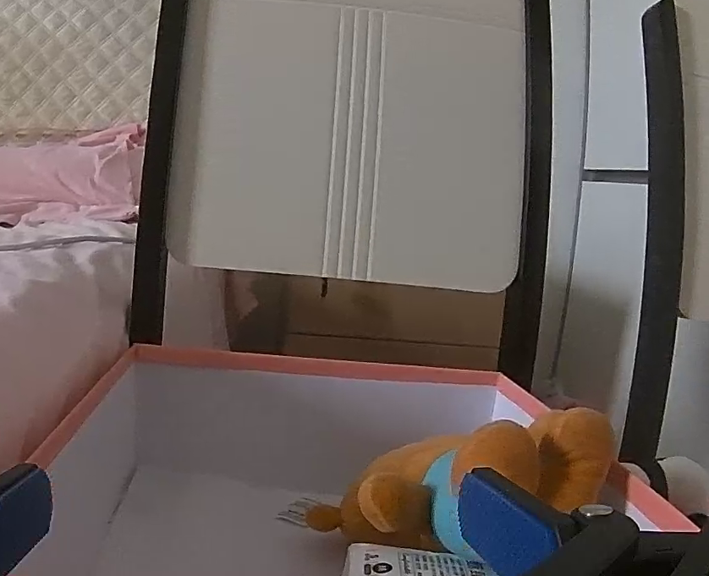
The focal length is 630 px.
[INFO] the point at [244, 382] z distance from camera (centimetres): 49.2
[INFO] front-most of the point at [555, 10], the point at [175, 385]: point at [175, 385]
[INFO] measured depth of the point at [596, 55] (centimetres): 137.3
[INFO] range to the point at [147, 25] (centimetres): 119.7
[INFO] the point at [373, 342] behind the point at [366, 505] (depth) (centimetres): 65.3
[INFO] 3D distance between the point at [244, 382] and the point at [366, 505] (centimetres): 18.2
